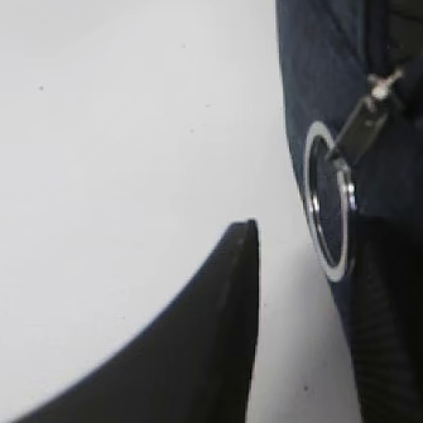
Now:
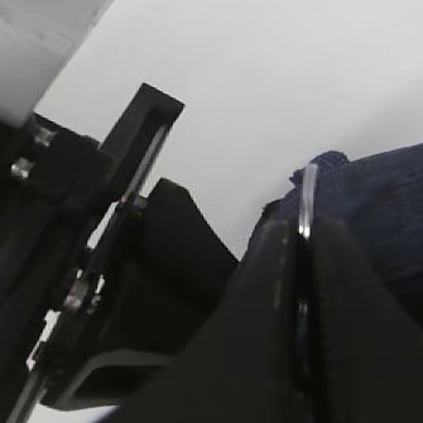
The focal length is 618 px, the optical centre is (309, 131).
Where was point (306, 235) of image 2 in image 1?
on the gripper
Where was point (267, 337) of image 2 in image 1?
on the gripper
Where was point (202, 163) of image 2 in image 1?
out of view
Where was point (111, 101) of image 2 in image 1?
out of view
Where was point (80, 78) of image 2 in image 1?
out of view
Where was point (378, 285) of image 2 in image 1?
on the gripper
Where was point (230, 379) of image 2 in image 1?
on the gripper
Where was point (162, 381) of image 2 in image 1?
on the gripper
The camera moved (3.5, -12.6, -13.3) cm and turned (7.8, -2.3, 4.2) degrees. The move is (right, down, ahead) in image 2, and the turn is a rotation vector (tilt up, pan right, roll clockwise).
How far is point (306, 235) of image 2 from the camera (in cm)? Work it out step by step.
In image 1: it moves with the camera, so can't triangulate
Estimated depth ≈ 10.8 cm
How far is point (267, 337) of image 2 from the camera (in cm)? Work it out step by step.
In image 1: it moves with the camera, so can't triangulate
Estimated depth ≈ 7.8 cm
